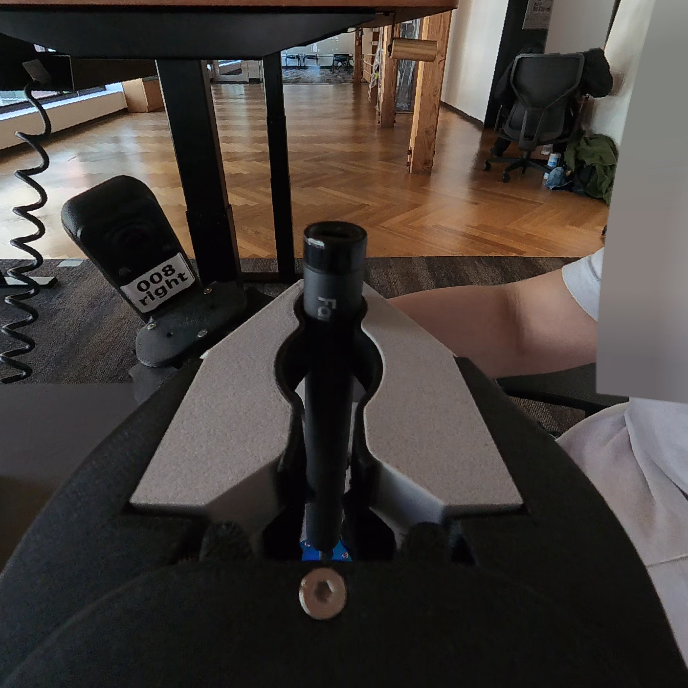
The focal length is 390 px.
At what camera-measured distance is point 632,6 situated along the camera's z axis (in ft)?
8.922

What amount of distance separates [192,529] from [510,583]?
0.046m

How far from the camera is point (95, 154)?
3.927 m

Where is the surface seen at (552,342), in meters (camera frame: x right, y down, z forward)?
(0.188, -0.004, 0.361)

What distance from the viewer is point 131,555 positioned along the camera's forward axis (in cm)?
5.9

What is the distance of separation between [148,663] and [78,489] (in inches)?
1.31

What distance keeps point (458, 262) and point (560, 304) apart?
6.126 ft

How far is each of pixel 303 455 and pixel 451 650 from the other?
4.2 cm

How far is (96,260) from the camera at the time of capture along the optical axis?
0.652ft

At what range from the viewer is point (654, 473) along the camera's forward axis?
0.279 meters

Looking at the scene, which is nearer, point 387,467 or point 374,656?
point 374,656

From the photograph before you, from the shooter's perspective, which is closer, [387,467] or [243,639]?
[243,639]

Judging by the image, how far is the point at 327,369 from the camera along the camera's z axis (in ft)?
0.386

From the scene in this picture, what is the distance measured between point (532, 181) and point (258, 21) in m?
3.540

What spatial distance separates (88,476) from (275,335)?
5.0 cm

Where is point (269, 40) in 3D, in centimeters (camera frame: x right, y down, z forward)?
(-9.9, -40.4, 49.5)

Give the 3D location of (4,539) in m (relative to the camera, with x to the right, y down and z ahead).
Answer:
(-0.237, 0.135, 0.280)

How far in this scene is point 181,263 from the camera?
9.26 inches

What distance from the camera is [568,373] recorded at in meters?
0.478

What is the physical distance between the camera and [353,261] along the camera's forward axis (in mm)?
100
